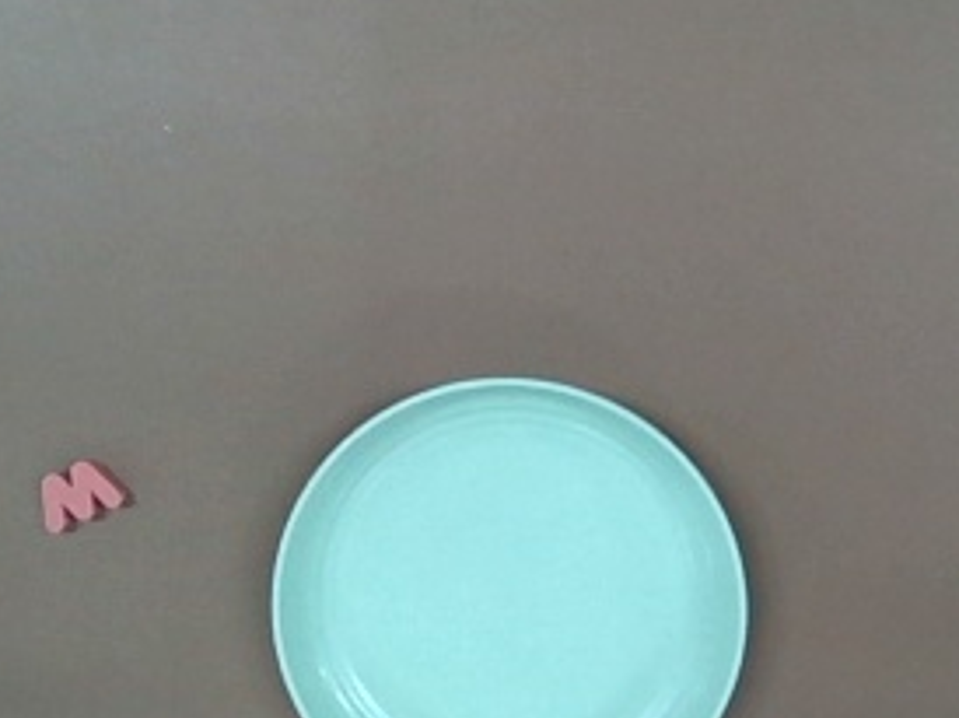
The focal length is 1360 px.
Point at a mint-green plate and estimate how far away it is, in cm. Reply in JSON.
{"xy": [512, 586], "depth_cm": 58.3}
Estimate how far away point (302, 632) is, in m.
0.573
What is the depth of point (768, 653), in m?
0.590
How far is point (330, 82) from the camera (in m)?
0.561
